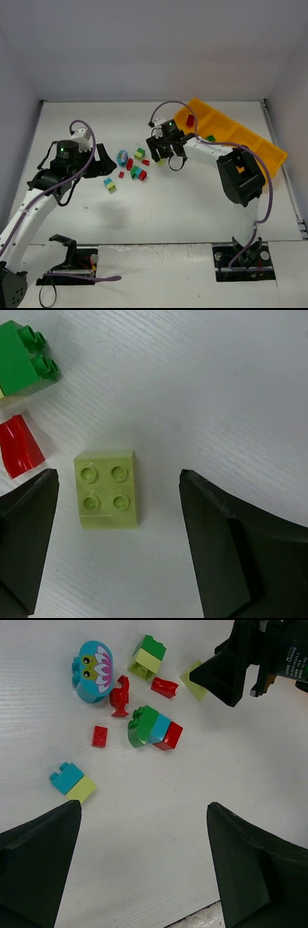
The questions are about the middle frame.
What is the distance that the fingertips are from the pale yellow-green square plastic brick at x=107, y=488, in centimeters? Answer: about 1.6 cm
